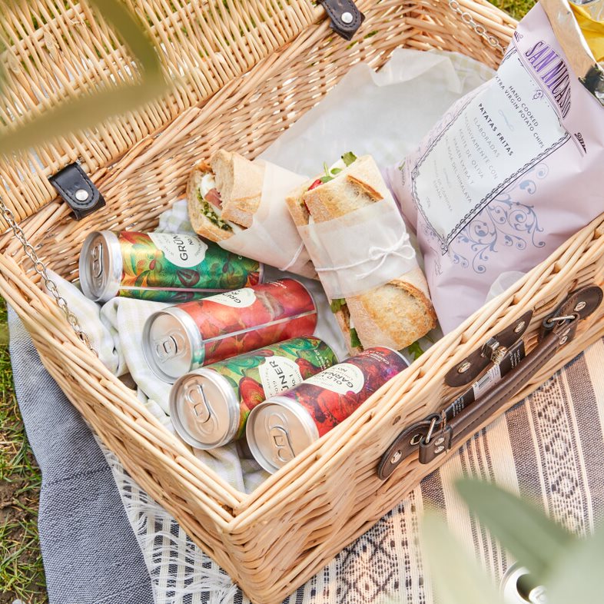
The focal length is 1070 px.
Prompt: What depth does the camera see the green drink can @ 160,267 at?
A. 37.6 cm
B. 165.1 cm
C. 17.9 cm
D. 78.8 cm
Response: D

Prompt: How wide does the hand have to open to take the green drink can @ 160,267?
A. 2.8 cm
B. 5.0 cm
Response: B

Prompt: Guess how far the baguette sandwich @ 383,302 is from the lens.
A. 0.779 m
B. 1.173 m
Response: A

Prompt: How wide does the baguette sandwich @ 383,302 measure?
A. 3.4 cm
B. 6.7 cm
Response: B

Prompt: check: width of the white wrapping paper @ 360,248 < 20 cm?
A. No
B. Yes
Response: B

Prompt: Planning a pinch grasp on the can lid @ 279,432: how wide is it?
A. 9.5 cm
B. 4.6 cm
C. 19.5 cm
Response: B

